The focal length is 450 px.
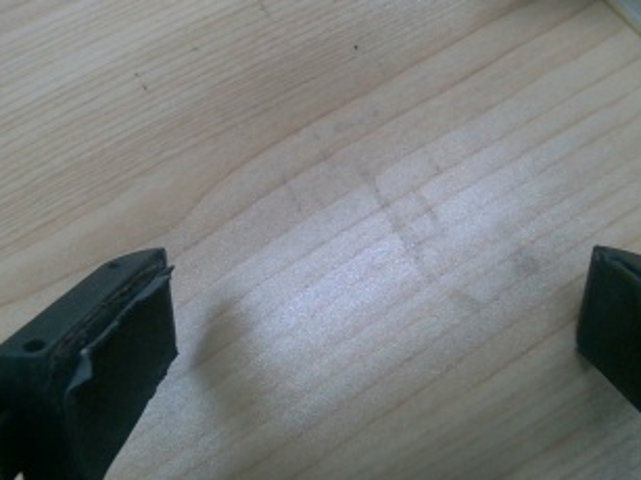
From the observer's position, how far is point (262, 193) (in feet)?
0.386

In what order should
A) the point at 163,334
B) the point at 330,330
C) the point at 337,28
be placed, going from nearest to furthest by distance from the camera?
the point at 163,334 < the point at 330,330 < the point at 337,28

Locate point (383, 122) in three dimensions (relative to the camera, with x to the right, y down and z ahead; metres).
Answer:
(0.017, -0.031, 0.120)

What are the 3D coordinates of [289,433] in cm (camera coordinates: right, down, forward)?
(-0.7, 4.3, 10.0)

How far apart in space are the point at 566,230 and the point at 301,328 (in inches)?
2.62

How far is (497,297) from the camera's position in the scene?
103 mm

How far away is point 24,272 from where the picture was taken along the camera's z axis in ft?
0.392

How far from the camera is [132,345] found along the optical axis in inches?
2.87

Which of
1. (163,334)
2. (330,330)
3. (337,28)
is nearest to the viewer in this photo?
(163,334)

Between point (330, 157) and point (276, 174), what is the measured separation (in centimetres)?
1.5

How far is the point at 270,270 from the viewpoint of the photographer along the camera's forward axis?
112mm

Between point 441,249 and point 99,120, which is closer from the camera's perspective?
point 441,249

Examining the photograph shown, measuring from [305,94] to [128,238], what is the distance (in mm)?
61

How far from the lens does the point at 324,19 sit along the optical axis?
13.2 cm

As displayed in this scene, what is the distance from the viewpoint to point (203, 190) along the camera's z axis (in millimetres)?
120

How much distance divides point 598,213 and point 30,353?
115 millimetres

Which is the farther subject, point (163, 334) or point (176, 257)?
point (176, 257)

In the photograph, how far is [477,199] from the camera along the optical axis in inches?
4.34

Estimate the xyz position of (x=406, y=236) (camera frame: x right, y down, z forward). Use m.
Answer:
(0.021, -0.001, 0.110)

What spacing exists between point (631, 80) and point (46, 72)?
0.166 m

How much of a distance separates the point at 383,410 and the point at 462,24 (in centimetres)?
10.5

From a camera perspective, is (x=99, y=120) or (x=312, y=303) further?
(x=99, y=120)

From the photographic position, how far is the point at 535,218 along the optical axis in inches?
4.22
